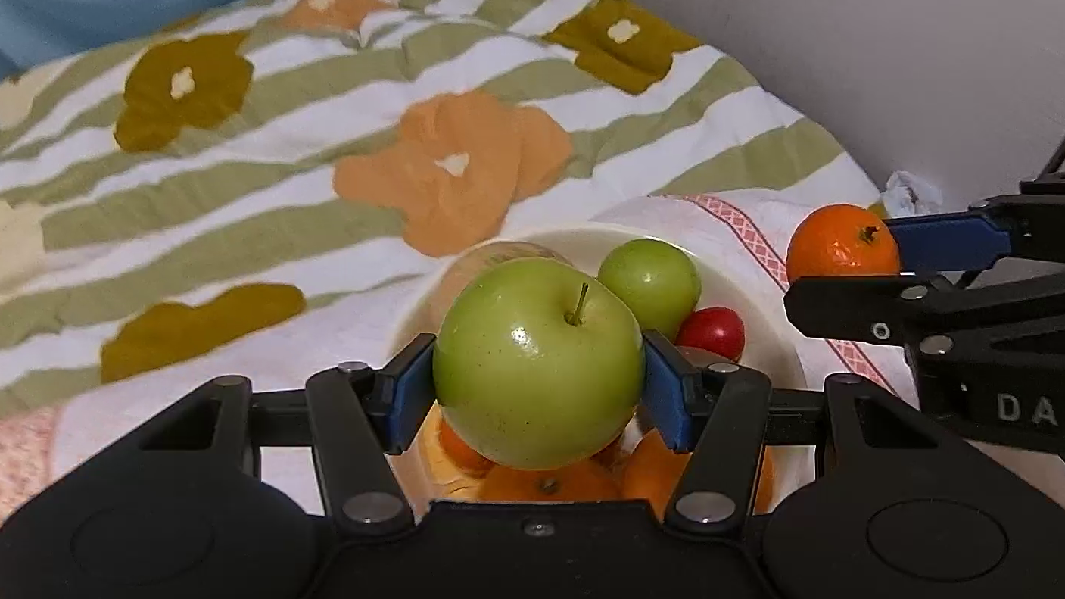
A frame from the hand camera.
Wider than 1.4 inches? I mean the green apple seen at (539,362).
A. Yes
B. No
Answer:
A.
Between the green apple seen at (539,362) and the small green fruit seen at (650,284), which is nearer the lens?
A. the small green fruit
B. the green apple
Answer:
B.
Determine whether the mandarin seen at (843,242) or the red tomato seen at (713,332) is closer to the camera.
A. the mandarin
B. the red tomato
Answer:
A.
